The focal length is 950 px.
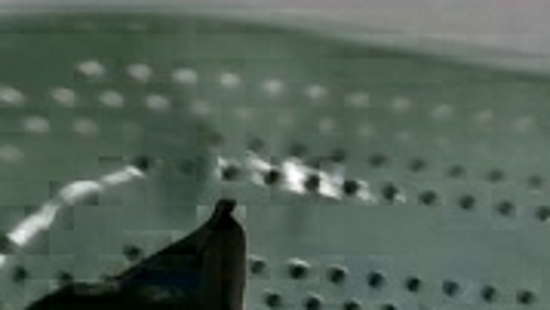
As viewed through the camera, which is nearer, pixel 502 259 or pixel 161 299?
pixel 161 299

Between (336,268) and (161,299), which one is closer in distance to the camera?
(161,299)

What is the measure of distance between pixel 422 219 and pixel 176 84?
56 millimetres

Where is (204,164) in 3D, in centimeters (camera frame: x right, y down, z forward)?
(-1.4, 0.2, 19.0)

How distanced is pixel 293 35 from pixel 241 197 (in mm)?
34

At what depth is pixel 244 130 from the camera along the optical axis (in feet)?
0.623

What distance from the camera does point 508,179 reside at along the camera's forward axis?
0.632 feet

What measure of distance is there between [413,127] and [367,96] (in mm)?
11

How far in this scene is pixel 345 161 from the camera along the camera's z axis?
19.1cm

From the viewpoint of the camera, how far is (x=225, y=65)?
190mm

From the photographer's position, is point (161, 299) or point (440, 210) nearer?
point (161, 299)

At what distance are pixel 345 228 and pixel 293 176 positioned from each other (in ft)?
0.048

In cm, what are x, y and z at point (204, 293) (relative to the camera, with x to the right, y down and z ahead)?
(-0.9, 1.8, 12.8)

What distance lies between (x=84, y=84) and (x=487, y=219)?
0.279 ft

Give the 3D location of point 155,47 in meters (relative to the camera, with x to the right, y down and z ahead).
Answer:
(-0.024, -0.022, 0.189)

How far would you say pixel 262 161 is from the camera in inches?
7.49

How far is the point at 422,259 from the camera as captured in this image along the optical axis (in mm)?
192

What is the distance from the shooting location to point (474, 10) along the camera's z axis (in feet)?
0.628

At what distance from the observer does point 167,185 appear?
190mm

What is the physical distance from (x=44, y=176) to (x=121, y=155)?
0.051ft

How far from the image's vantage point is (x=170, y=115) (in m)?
0.190
